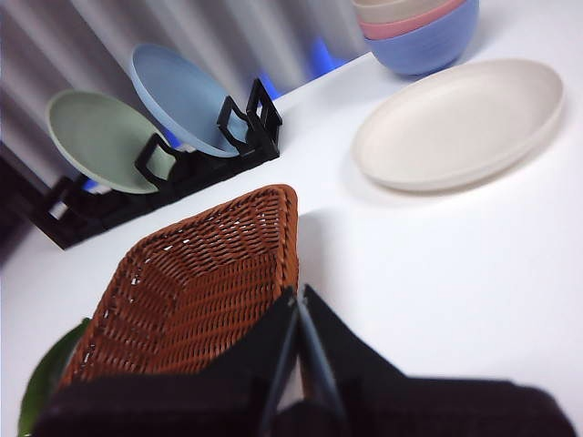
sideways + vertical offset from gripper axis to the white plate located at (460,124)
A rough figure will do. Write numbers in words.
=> right: seventeen centimetres; up: one centimetre
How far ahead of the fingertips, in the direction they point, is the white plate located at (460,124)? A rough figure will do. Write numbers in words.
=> thirty-three centimetres
